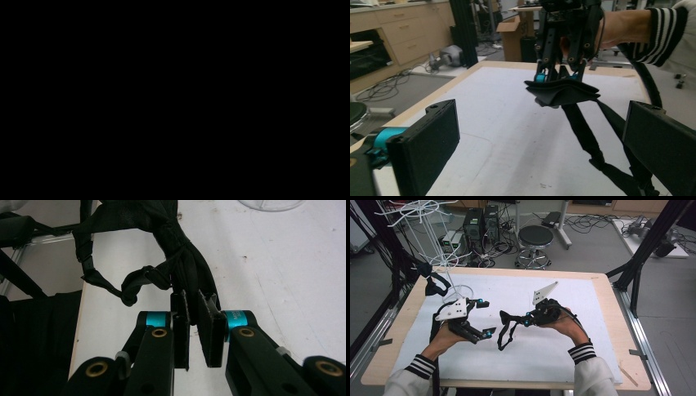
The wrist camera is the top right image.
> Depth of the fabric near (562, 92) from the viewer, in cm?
Maybe 13 cm.
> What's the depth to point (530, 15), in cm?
It's roughly 236 cm from the lens.
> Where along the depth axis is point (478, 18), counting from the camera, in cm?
I'd estimate 350 cm.
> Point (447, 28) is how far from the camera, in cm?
309 cm or so.
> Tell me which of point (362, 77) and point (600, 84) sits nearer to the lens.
Closer: point (600, 84)
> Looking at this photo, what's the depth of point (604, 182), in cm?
Maybe 24 cm.
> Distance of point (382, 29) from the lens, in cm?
The depth is 219 cm.
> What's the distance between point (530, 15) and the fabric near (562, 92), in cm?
247 cm
